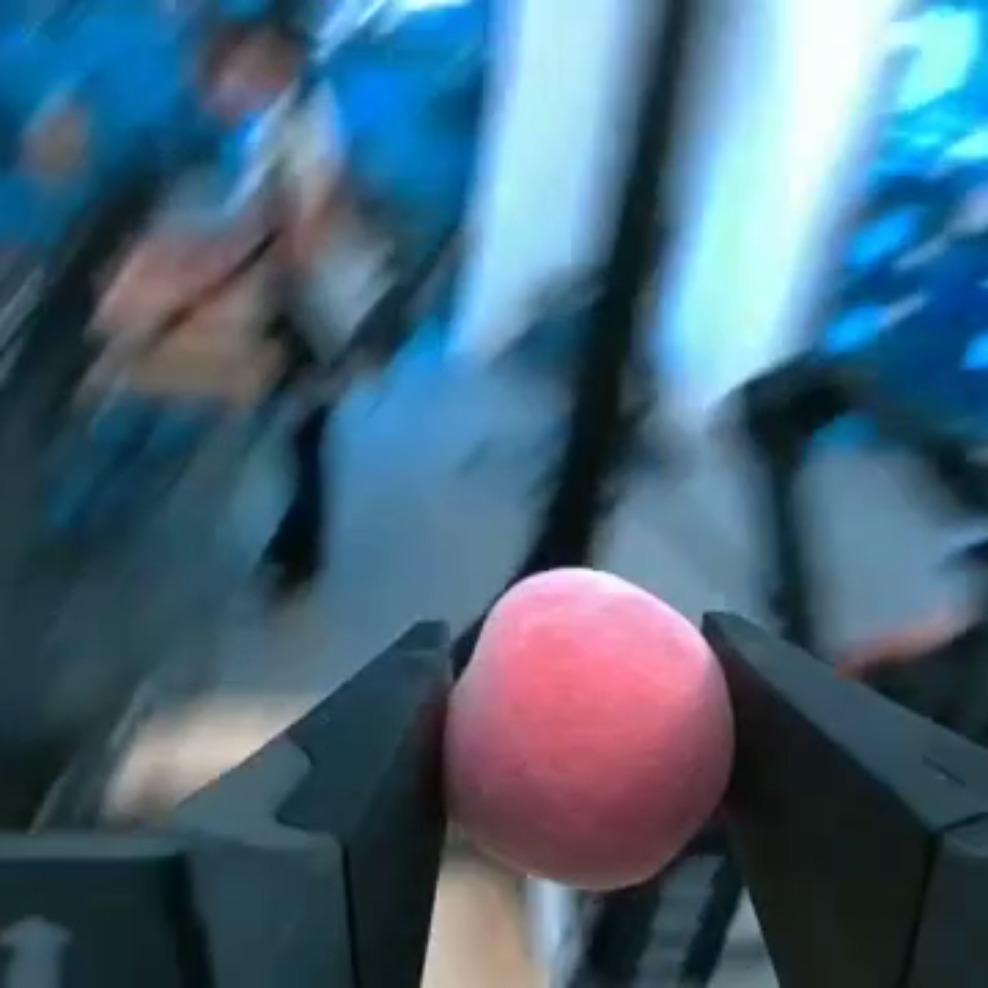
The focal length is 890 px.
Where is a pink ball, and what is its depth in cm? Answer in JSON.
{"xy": [585, 725], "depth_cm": 8.9}
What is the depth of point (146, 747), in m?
0.742
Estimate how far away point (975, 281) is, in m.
2.889
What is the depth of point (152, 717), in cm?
77.5
